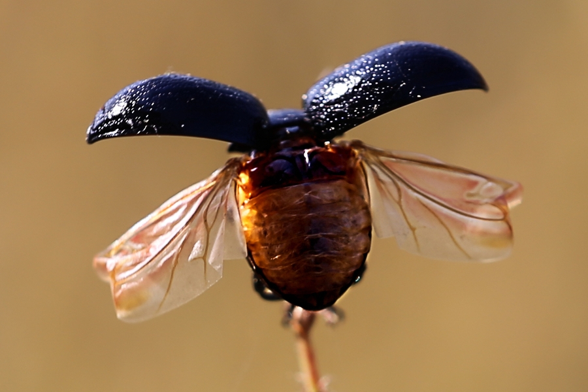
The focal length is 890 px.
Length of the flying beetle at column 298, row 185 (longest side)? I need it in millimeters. 12 mm
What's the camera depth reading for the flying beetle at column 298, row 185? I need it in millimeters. 24 mm
